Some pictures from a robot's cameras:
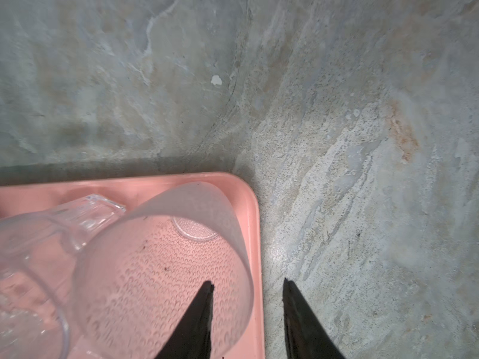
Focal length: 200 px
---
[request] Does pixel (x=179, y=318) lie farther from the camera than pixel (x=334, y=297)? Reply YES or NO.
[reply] NO.
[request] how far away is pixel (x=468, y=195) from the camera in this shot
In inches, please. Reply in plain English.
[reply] From the lens, pixel (x=468, y=195) is about 7.6in away.
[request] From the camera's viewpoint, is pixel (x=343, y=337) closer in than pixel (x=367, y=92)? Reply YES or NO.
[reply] NO.
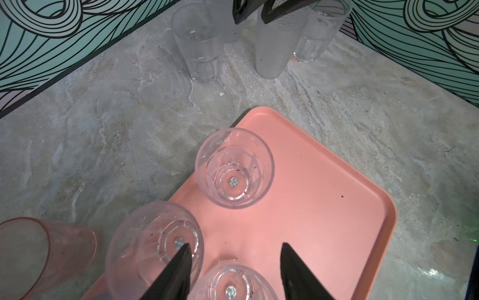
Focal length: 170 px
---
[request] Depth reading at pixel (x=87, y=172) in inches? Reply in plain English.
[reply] Measured from the camera, pixel (x=87, y=172) is 10.3in away.
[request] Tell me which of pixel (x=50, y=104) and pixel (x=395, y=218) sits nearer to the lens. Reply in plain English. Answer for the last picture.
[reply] Between pixel (x=395, y=218) and pixel (x=50, y=104), the nearer to the camera turns out to be pixel (x=395, y=218).
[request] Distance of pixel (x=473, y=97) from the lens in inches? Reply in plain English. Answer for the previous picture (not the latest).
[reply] Relative to the camera, pixel (x=473, y=97) sits at a depth of 6.8in.
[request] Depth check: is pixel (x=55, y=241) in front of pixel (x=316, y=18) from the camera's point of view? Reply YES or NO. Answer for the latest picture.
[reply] YES.
